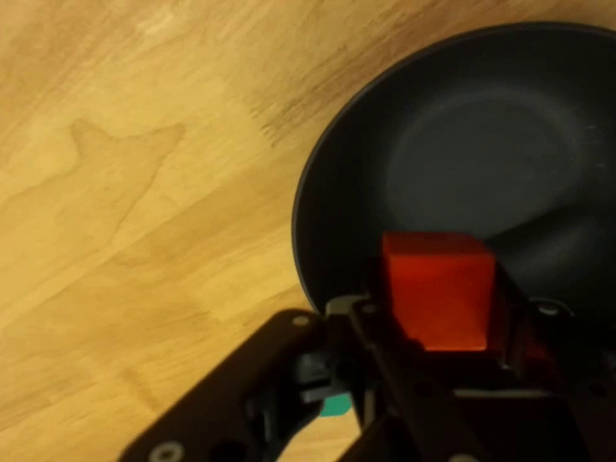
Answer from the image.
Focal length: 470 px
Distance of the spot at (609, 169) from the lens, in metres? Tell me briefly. The spot at (609, 169) lies at roughly 0.210 m from the camera.
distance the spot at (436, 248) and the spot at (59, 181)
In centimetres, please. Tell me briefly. The spot at (436, 248) and the spot at (59, 181) sit about 22.9 cm from each other.
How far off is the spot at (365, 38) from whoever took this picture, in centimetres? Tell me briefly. The spot at (365, 38) lies at roughly 21.3 cm from the camera.
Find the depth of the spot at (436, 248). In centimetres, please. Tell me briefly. In camera coordinates, the spot at (436, 248) has a depth of 15.9 cm.
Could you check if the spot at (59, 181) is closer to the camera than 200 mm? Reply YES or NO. NO
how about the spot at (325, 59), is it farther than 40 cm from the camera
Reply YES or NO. NO
